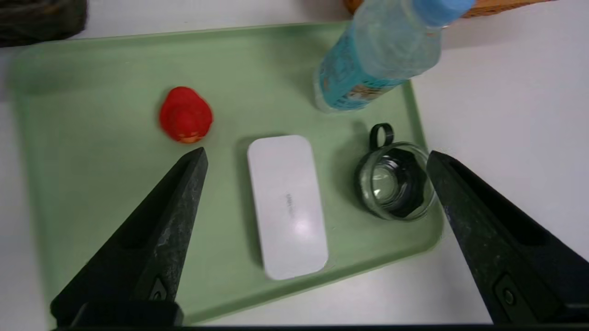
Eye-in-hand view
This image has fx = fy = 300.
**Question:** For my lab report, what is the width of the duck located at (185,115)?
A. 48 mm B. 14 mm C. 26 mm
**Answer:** A

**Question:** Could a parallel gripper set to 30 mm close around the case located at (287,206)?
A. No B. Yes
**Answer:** A

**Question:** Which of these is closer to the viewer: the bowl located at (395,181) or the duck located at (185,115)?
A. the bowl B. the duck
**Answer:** B

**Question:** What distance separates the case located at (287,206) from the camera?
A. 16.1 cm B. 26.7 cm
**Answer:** B

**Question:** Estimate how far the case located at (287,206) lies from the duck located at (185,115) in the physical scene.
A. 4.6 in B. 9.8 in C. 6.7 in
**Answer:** A

